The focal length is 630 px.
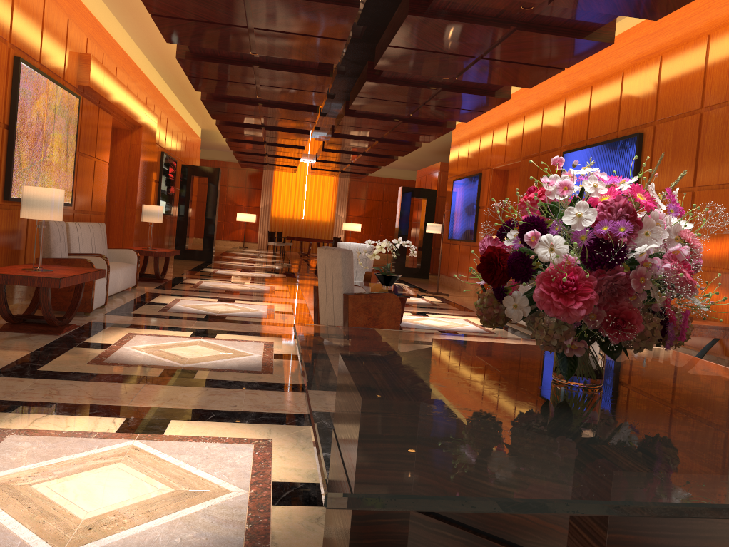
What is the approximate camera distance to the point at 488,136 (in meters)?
12.9

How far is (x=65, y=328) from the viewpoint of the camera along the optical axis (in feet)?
18.6

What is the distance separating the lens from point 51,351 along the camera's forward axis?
4.91m

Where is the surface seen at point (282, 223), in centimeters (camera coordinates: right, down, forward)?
(-369, -224, 2827)

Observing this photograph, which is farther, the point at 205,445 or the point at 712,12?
the point at 712,12

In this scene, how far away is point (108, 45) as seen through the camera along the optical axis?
9533mm

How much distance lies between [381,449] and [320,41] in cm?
677

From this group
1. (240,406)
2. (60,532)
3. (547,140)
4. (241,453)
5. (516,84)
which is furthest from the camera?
(547,140)

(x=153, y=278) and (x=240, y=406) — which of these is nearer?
(x=240, y=406)

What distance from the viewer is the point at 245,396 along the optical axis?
13.6 ft

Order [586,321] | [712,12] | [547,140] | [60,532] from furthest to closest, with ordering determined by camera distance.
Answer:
[547,140], [712,12], [60,532], [586,321]

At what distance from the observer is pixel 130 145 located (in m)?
11.6

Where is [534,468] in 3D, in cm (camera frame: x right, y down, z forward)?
(29, 33, 110)

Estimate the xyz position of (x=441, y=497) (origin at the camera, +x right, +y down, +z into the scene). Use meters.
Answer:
(0.11, 0.33, 0.95)

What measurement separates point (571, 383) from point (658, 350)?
3.46ft

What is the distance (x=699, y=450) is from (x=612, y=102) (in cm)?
772

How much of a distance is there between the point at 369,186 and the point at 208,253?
43.5 feet

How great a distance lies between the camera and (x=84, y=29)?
27.5ft

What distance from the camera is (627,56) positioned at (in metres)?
7.87

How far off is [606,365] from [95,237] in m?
7.82

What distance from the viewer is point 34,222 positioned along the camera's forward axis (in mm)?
7243

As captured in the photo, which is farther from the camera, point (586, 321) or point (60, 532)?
point (60, 532)

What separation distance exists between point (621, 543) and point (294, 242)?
2755 centimetres
